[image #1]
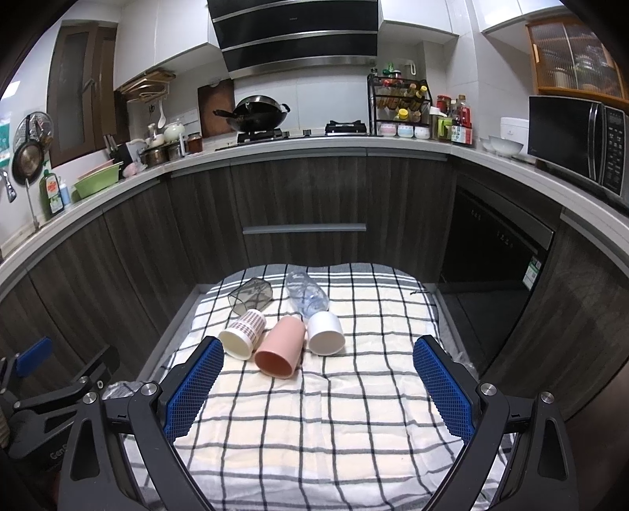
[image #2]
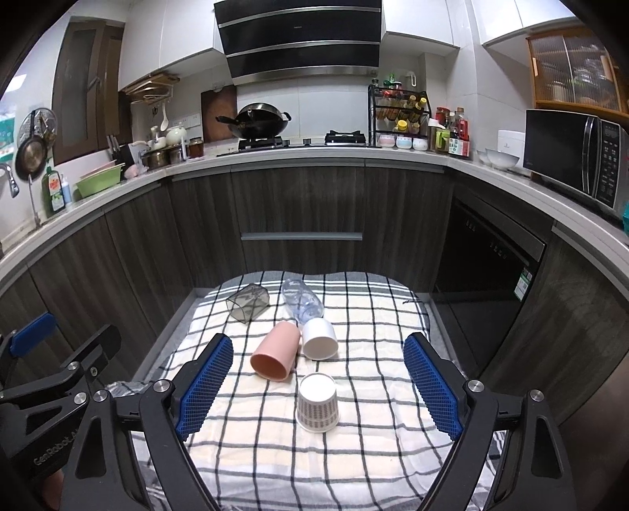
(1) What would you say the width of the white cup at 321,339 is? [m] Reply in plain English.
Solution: The true width of the white cup at 321,339 is 0.065 metres.
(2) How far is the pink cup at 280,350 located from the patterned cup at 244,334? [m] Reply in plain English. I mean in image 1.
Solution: The distance from the pink cup at 280,350 to the patterned cup at 244,334 is 0.087 metres.
